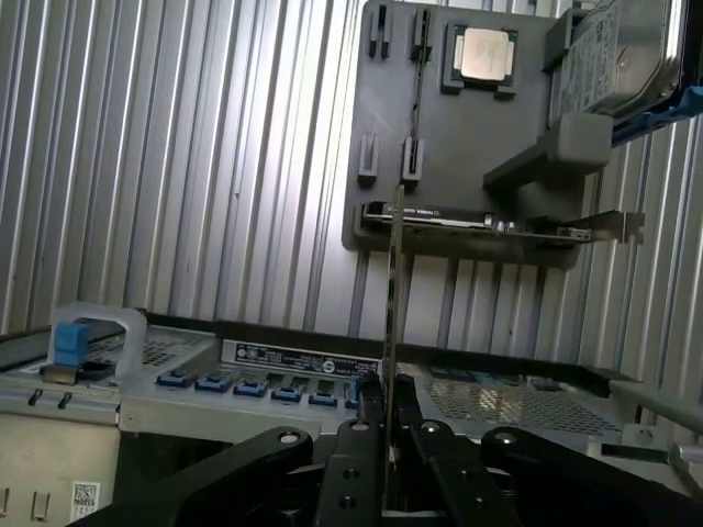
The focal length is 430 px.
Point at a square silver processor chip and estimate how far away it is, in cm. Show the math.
Position in the image: (484, 52)
Edges: (454, 53), (512, 57)
Size in pixels = √((512 - 454)² + (57 - 53)²) = 58 px
Actual size ≈ 4.9 cm
Distance from the camera = focal length × actual size / size in pixels = 430 × 4.9 / 58 = 36.3 cm
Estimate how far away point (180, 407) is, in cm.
20.6
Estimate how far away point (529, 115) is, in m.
0.372
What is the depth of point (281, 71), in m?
0.374
